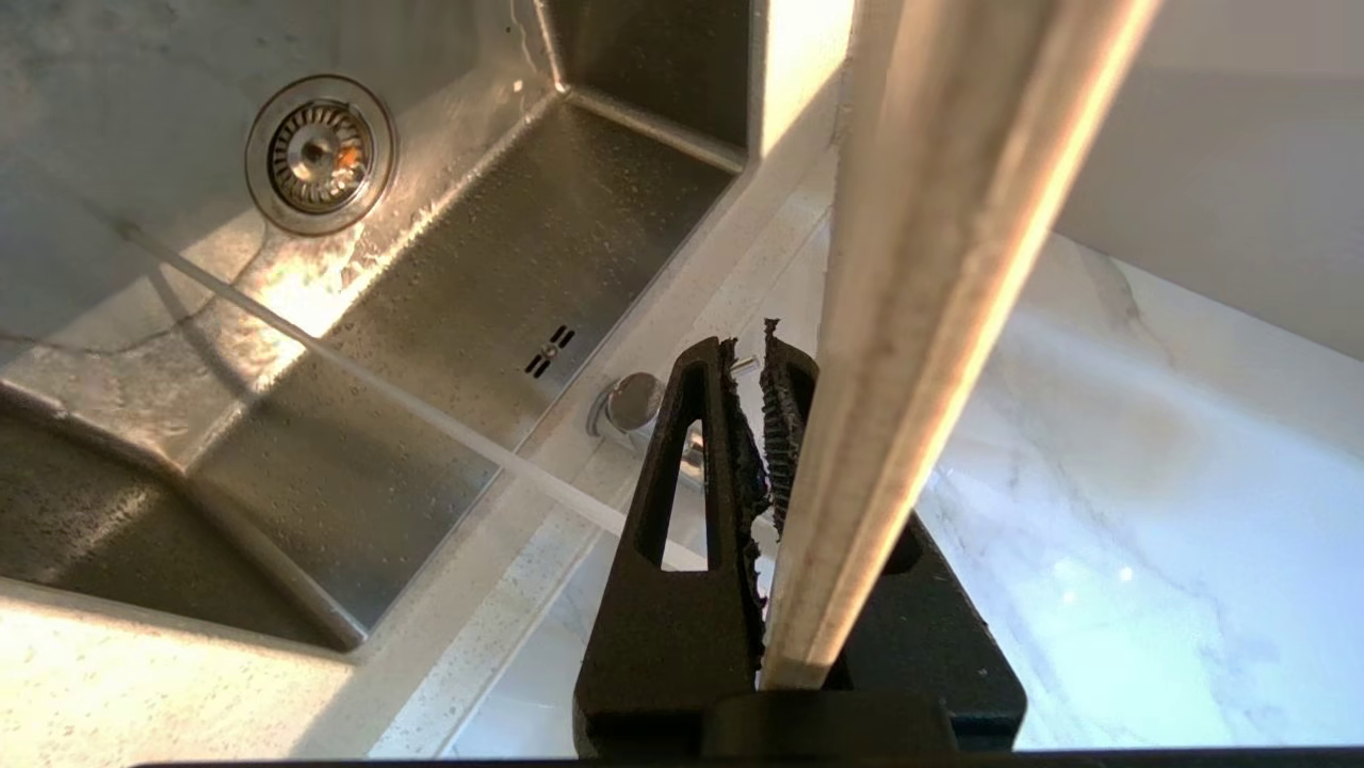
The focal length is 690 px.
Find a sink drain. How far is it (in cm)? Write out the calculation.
Position in the image: (320, 145)
Opposite edges: (320, 77), (320, 234)
Apparent size = 234 - 77 = 157 px
Physical size ≈ 11.0 cm
Depth = focal length × physical size / apparent size = 690 × 11.0 / 157 = 48.3 cm
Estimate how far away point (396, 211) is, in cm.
56.1
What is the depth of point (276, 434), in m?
0.515
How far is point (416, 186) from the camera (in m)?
0.567
